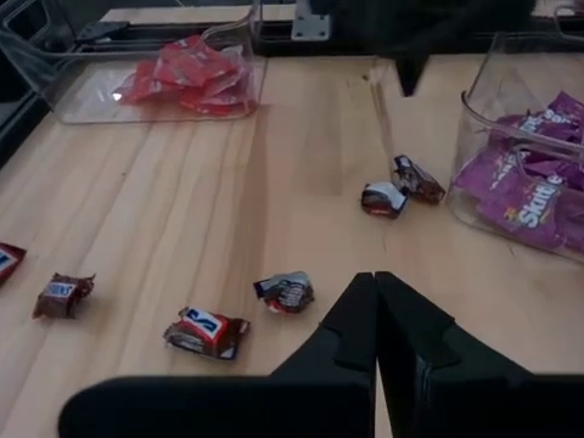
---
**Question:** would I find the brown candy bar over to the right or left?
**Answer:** Right.

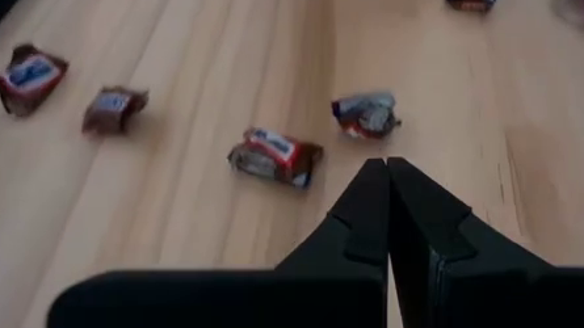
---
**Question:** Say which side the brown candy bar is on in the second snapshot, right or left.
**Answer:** Left.

